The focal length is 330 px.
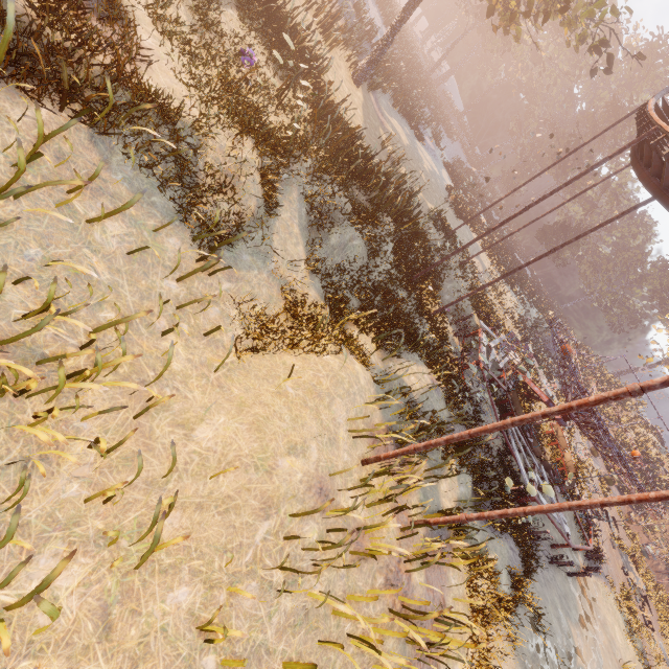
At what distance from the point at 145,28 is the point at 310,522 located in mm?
11059

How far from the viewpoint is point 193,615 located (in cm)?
426

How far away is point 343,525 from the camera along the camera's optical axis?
21.4 ft

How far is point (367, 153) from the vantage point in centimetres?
1667

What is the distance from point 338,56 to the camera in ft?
62.5

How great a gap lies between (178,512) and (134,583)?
2.94 feet

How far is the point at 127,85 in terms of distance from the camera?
6.14 m

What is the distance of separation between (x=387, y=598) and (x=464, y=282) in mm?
18591

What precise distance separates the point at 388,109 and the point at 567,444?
2722cm

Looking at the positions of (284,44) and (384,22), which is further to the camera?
(384,22)

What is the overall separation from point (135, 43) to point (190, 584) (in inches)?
373

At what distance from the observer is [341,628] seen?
5.75m

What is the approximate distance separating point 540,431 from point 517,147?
76613mm

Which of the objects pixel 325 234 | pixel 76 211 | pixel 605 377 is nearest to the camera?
pixel 76 211

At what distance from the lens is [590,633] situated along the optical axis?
13922mm

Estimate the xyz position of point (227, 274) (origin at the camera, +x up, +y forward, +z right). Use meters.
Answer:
(1.40, 7.80, -2.50)

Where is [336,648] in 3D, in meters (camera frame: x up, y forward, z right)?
(-4.77, 5.07, 0.02)

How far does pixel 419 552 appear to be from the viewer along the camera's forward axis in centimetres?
746

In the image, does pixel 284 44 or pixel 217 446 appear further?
pixel 284 44

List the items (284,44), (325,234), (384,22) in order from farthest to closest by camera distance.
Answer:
(384,22) → (284,44) → (325,234)

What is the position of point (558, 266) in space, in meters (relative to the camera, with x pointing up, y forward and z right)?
(10.82, 52.84, 35.42)

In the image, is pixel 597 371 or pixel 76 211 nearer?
pixel 76 211

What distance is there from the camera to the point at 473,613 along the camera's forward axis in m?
9.18
